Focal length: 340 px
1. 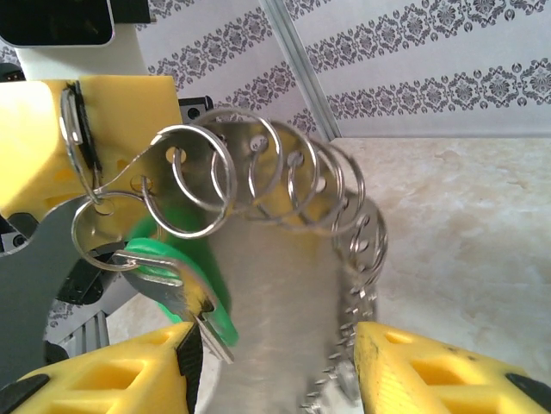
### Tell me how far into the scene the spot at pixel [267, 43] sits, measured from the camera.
Its depth is about 32.7 inches.

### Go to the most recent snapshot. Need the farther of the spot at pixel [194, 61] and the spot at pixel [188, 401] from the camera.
I think the spot at pixel [194, 61].

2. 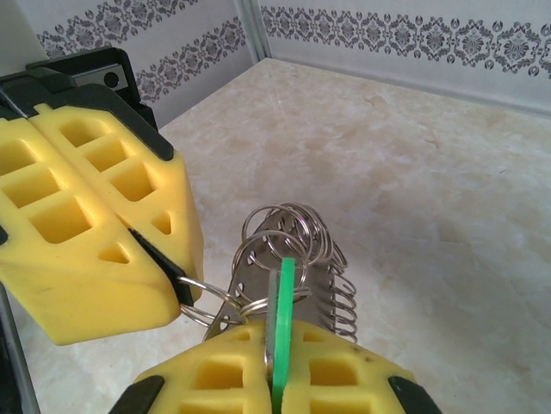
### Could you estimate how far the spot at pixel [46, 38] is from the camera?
Close to 23.0 inches.

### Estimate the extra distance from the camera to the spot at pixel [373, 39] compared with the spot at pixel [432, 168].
Looks like 6.8 inches.

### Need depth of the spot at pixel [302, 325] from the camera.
3.4 inches from the camera.

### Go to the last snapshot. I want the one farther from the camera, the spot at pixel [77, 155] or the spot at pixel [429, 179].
My answer is the spot at pixel [429, 179].

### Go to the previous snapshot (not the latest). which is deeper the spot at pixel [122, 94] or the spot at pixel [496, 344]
The spot at pixel [496, 344], I'd say.

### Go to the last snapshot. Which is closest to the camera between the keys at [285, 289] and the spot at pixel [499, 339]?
The keys at [285, 289] sits closer.

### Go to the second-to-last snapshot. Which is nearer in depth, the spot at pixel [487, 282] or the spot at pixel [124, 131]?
It's the spot at pixel [124, 131].

